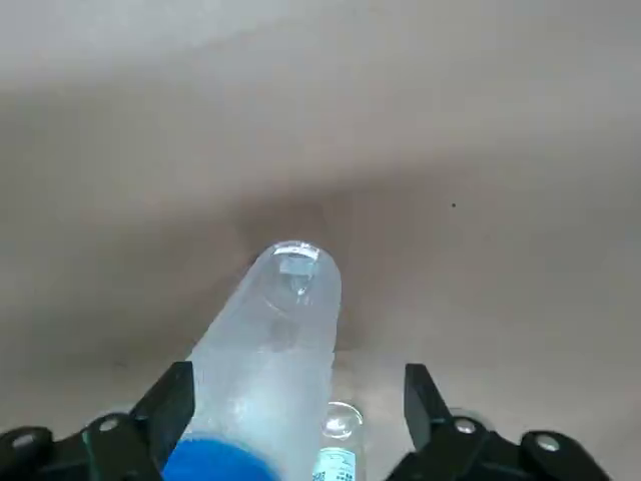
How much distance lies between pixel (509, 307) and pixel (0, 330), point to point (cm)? 54.8 cm.
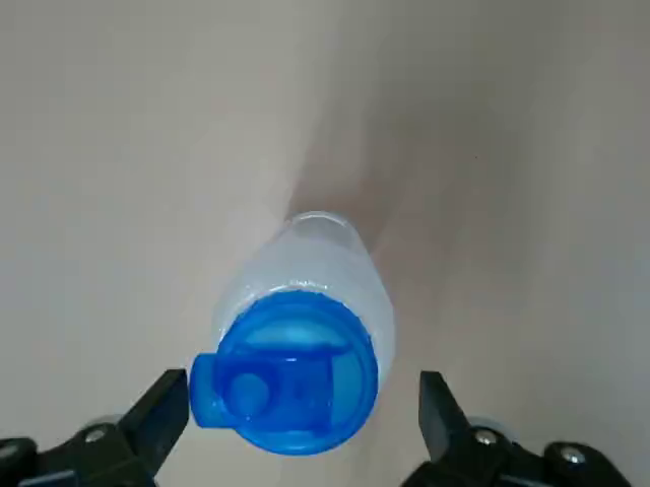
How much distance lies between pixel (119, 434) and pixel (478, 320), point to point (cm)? 36.0 cm.
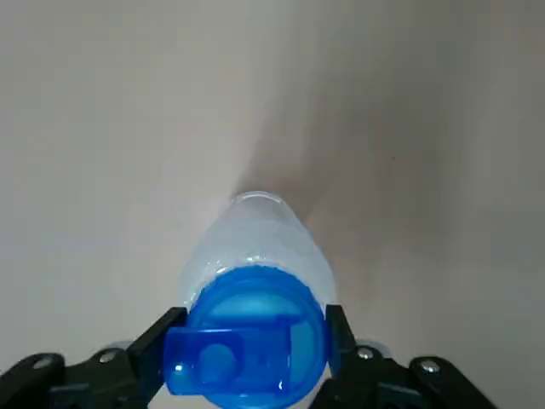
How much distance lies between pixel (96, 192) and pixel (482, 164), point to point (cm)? 44.4 cm.
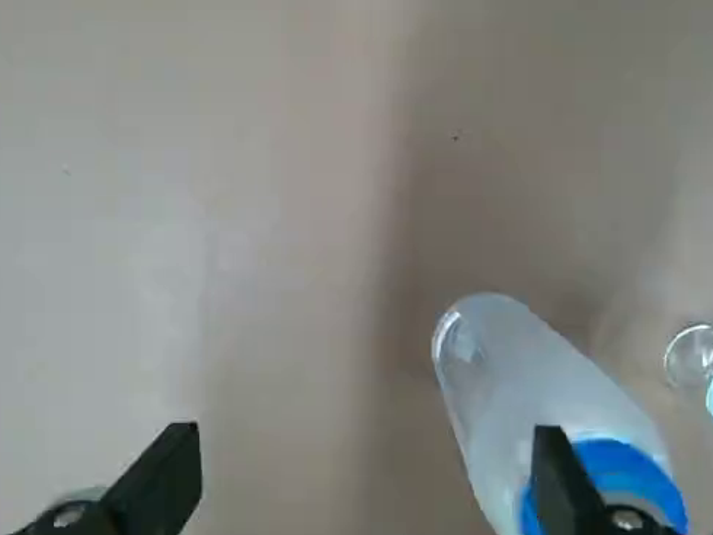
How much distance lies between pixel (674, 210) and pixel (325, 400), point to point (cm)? 31.8 cm.
